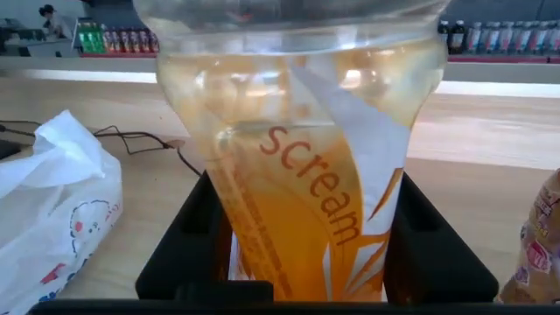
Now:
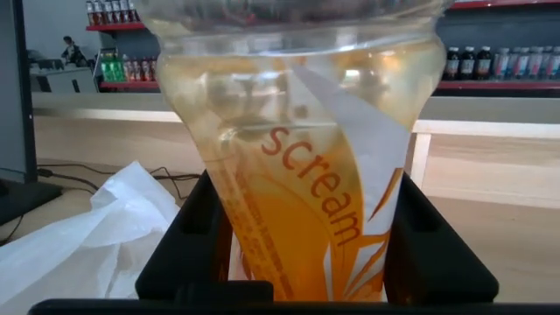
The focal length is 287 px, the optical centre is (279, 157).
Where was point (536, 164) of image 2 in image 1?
[433, 121]
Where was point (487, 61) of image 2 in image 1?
[460, 35]
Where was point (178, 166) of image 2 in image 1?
[134, 128]
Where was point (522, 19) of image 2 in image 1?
out of view
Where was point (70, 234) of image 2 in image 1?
[11, 173]
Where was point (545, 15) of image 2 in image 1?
out of view
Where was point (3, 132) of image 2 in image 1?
out of view
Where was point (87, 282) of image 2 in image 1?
[27, 213]
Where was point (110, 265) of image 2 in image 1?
[48, 200]
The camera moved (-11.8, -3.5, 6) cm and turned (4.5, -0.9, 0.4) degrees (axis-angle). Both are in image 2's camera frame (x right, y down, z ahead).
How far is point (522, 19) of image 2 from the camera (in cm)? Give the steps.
Match in image 1: out of view, so can't triangulate
Estimated depth: about 170.2 cm
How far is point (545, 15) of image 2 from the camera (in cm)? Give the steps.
Match in image 1: out of view, so can't triangulate
Estimated depth: about 166.6 cm
